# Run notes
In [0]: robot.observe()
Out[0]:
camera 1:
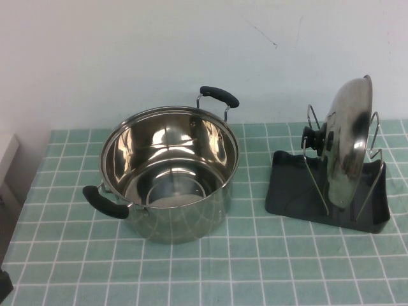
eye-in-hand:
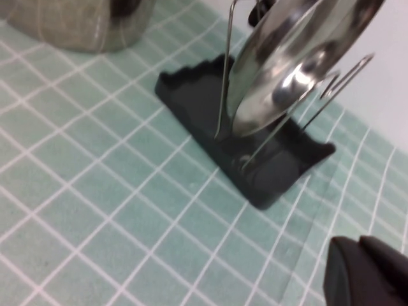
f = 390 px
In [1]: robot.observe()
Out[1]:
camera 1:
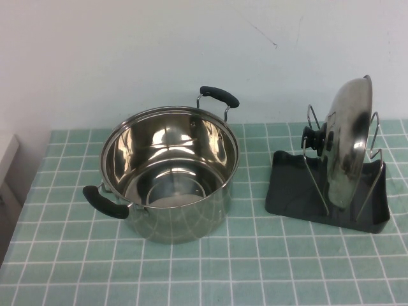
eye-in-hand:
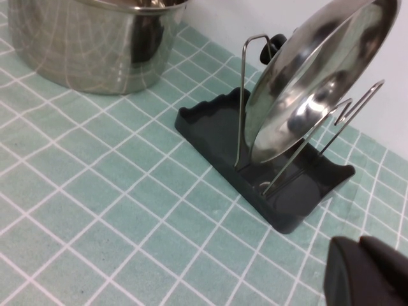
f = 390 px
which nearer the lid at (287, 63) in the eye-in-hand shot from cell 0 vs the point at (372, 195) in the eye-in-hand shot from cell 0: lid at (287, 63) in the eye-in-hand shot from cell 0
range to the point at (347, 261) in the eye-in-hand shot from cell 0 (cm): 9.9
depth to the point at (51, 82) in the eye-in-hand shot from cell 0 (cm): 41.9
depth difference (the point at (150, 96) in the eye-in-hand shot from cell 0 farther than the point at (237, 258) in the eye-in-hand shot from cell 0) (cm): 8.0
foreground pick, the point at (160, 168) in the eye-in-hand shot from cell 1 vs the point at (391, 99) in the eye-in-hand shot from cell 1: point at (160, 168) in the eye-in-hand shot from cell 1
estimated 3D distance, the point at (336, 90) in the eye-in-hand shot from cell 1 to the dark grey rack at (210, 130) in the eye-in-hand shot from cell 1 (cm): 16.5
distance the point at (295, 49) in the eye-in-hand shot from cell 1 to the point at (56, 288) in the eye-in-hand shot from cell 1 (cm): 28.0
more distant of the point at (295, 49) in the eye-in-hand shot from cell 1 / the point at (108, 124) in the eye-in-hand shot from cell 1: point at (108, 124) in the eye-in-hand shot from cell 1
